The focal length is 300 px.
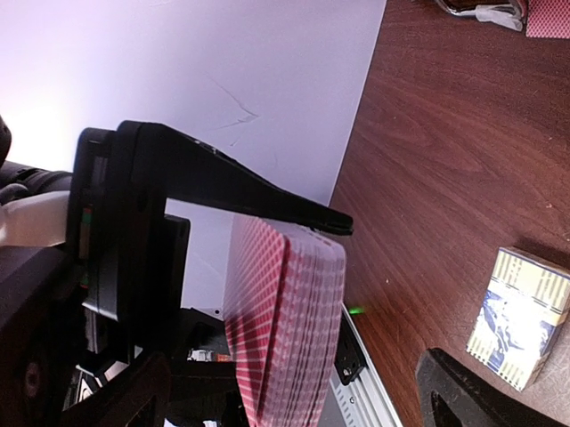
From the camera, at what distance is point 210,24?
1.244 ft

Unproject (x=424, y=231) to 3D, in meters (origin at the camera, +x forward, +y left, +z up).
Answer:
(0.295, -0.141, -0.021)

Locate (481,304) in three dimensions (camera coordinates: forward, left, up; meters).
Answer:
(0.214, -0.164, -0.080)

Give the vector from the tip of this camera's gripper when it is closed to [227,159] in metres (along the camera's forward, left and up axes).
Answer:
(0.005, 0.022, 0.071)

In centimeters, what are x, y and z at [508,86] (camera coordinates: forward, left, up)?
(19.2, -18.3, 10.4)

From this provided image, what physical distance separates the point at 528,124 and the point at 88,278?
0.28 meters

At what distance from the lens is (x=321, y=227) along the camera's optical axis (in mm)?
108

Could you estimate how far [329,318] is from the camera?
0.227 ft

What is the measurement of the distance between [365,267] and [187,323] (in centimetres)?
30.4

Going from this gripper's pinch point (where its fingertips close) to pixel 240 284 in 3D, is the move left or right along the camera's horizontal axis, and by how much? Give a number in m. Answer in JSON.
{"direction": "left", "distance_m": 0.020}

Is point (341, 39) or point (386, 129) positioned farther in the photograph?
point (341, 39)

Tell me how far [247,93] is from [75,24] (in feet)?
1.02

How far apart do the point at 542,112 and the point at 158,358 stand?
0.911 ft

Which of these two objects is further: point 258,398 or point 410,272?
point 410,272

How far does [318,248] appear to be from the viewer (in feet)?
0.23

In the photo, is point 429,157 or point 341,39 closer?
point 429,157

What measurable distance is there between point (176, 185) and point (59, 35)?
1.574 ft

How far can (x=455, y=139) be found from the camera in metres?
0.26

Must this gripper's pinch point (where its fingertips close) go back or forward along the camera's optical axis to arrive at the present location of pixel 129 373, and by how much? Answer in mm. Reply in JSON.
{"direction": "back", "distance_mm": 19}

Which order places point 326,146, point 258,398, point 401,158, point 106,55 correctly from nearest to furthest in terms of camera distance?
point 258,398 < point 401,158 < point 106,55 < point 326,146

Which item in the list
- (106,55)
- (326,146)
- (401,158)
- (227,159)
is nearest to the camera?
(227,159)

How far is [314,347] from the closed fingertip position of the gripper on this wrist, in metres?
0.03

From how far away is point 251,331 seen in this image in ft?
0.29

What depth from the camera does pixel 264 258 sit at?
8.5 centimetres

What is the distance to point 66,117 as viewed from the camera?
1.302 ft

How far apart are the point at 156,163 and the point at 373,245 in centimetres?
33.8

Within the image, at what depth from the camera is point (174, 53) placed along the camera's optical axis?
39.2cm
